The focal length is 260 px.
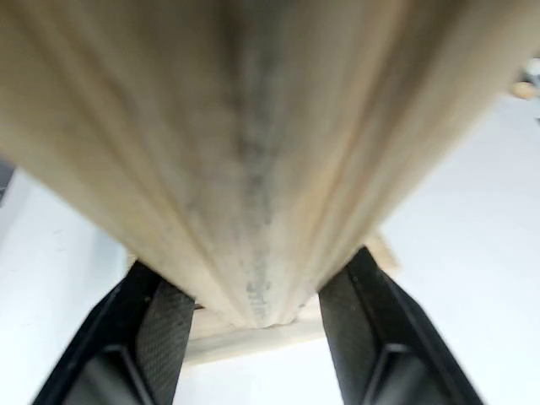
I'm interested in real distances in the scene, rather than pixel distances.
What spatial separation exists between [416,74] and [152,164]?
0.143ft

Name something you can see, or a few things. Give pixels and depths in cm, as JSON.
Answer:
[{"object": "raised leg", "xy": [254, 143], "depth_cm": 4.1}]

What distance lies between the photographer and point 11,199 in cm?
24.4

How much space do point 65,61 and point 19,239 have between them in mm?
266

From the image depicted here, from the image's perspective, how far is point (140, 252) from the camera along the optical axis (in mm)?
64

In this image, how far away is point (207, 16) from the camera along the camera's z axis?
3.1cm

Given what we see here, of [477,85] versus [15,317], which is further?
[15,317]

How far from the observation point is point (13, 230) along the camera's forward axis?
0.735 feet

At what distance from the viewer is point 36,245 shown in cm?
21.7

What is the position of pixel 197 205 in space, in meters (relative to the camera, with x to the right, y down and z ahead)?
(-0.014, -0.002, 0.051)

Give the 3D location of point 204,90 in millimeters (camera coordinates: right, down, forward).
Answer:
(-9, -18, 36)

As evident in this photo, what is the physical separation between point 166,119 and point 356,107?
2.9cm

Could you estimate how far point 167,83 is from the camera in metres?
0.036

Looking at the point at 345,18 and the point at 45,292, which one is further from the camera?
the point at 45,292

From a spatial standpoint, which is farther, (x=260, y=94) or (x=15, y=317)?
(x=15, y=317)

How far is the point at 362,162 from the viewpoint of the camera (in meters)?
0.045

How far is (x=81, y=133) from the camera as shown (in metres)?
0.041

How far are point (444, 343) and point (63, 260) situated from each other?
25.8 centimetres
